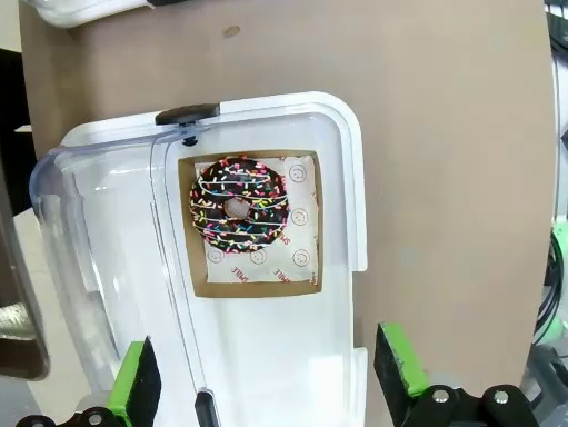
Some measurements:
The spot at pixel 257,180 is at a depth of 0.358 m.
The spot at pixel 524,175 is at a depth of 0.403 m.
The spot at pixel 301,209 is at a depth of 0.388 m.
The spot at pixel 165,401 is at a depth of 0.477 m.
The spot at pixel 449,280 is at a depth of 0.436 m.
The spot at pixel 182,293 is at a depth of 0.429 m.
